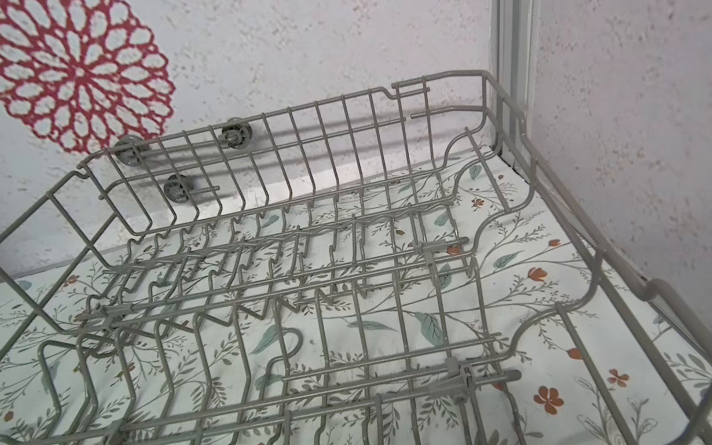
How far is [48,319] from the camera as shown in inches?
14.05

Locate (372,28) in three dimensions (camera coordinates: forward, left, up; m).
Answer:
(0.460, -0.022, 0.204)

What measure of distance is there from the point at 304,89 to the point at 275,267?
8.30 inches

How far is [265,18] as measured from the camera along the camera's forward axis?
443 mm

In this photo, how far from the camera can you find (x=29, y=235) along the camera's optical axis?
1.698 feet

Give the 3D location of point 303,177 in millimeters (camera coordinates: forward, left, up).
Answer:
(500, 62, 50)

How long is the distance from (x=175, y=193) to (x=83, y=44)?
15.6 centimetres

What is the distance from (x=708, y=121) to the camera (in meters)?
0.250

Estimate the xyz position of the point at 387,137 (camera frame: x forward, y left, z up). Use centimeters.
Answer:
(49.6, -4.3, 9.8)

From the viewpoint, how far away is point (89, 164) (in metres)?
0.490

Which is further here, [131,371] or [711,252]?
[131,371]

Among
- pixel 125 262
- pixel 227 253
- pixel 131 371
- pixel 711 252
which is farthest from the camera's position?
pixel 125 262

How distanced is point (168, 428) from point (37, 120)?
36.4cm

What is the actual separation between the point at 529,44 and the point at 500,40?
0.109 feet

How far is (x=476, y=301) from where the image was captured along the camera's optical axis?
0.292m

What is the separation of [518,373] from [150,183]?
450mm

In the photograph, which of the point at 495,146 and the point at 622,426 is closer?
the point at 622,426

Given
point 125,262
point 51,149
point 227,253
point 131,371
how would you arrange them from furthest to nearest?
point 51,149
point 125,262
point 227,253
point 131,371

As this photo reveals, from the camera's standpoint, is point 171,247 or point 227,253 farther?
point 171,247

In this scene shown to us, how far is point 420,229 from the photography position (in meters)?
0.379

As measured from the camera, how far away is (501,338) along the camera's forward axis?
26.1cm

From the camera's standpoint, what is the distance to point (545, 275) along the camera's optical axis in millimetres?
295

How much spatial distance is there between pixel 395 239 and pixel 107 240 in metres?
0.368
